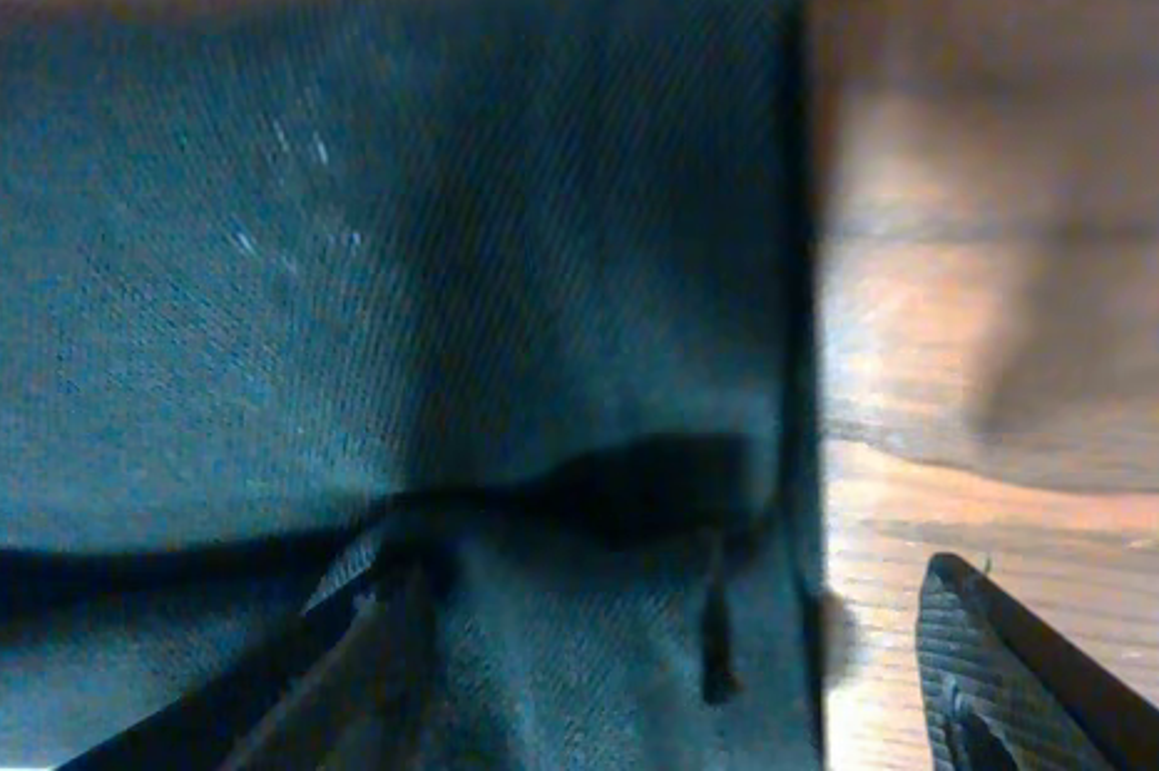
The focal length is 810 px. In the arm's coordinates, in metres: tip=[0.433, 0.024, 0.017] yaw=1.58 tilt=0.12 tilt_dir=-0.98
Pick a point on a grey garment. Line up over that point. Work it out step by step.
Grey garment: pixel (344, 257)
Where the gripper would land: (692, 488)
Gap right in the picture ≈ -0.044 m
Gap up in the picture ≈ 0.035 m
Picture right, in the arm's axes = (cos(yaw), sin(yaw)) = (cos(1.58), sin(1.58)) = (-0.009, 1.000)
Picture up, in the arm's axes = (-sin(yaw), cos(yaw)) = (-1.000, -0.009)
Move = gap right * picture right + gap up * picture up = -0.044 * (-0.009, 1.000) + 0.035 * (-1.000, -0.009) = (-0.035, -0.044) m
Target = tip + move = (0.433, 0.024) + (-0.035, -0.044) = (0.398, -0.020) m
Distance to move = sqrt((-0.035)^2 + (-0.044)^2) = 0.056 m
Lined up already (within 0.02 m)? 0.056 >= 0.02, so no
